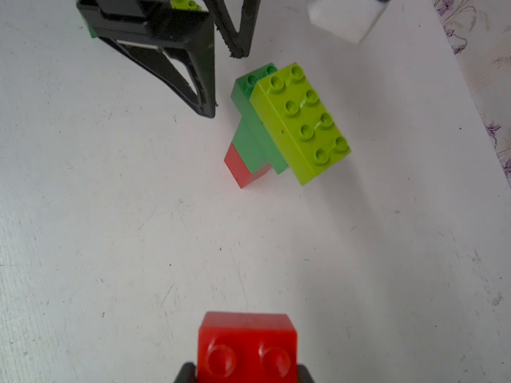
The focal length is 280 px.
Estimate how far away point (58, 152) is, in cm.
24.3
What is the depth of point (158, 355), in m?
0.232
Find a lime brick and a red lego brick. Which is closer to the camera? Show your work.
Lime brick: pixel (295, 118), depth: about 17.0 cm
Red lego brick: pixel (248, 345), depth: about 8.6 cm
Comparison: 8.6 < 17.0
Answer: red lego brick
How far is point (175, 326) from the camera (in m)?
0.240
